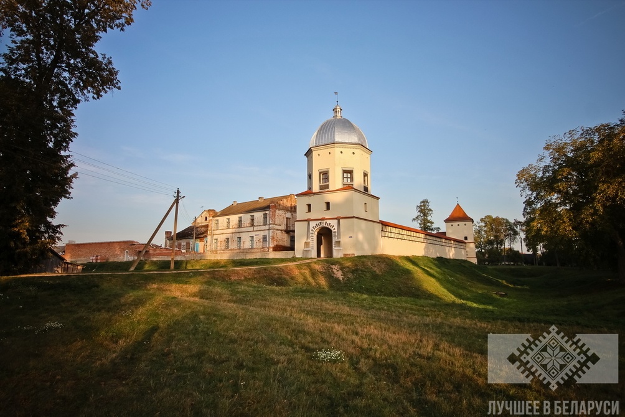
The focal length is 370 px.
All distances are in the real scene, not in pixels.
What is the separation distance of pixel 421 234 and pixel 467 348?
127ft

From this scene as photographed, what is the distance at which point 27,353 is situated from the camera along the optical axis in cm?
714

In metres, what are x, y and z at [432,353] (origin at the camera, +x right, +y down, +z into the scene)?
(2.74, 3.29, 8.40)

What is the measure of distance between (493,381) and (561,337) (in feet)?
13.7

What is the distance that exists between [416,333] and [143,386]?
711 cm

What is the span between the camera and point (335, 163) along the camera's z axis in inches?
1447

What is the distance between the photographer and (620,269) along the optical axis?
22719 millimetres

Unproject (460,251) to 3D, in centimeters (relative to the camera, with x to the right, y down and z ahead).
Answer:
(2349, 687, 5862)

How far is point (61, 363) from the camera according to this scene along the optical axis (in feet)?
22.5

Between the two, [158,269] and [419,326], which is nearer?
[419,326]

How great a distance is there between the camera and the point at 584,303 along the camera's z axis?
17844 millimetres

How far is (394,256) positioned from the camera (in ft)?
122

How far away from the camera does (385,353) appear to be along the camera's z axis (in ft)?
27.5

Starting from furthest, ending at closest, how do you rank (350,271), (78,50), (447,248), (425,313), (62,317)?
1. (447,248)
2. (350,271)
3. (78,50)
4. (425,313)
5. (62,317)

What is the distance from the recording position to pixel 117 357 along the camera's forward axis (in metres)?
7.33

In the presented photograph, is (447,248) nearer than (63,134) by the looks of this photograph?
No

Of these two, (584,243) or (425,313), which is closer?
(425,313)

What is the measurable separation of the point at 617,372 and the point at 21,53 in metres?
23.7

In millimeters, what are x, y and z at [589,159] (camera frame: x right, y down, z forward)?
(15771, -2785, 21031)

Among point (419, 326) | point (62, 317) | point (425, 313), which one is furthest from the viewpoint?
point (425, 313)

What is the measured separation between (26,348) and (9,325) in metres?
2.11

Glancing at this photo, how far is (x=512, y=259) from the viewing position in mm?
79312

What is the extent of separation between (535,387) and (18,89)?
2114 cm
